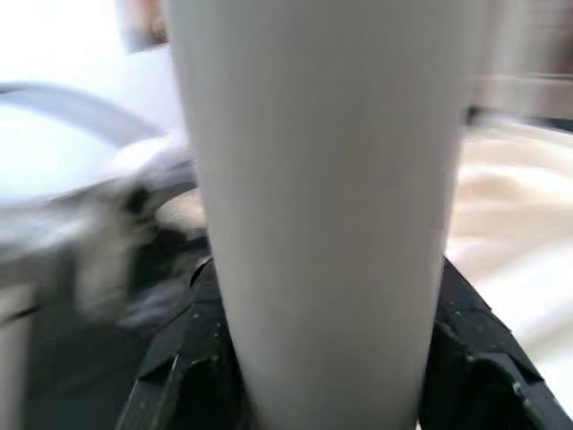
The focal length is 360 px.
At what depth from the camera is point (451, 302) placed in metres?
0.07

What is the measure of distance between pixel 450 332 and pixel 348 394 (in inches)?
0.77

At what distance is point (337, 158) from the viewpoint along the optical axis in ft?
0.15

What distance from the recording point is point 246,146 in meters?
0.05

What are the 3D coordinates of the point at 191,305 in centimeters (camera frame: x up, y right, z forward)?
(-1.7, -1.8, 6.6)

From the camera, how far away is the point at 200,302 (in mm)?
66

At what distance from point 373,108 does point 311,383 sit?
0.136ft

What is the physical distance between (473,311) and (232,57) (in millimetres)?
57

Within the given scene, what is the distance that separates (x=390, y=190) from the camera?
0.05 metres

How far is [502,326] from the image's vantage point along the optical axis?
0.204 feet

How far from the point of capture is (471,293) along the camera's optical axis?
0.223 ft

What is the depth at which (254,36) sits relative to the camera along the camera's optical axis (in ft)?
0.14

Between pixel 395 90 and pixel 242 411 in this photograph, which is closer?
pixel 395 90

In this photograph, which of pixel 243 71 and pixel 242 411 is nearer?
pixel 243 71

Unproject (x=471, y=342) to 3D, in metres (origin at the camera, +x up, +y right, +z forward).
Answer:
(-0.021, 0.030, 0.058)

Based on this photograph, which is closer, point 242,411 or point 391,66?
point 391,66

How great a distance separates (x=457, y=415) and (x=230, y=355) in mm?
39

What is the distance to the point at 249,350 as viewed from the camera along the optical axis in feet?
0.19

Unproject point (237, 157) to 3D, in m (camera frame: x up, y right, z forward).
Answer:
(0.007, -0.007, 0.050)

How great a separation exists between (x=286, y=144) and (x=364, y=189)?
12 millimetres
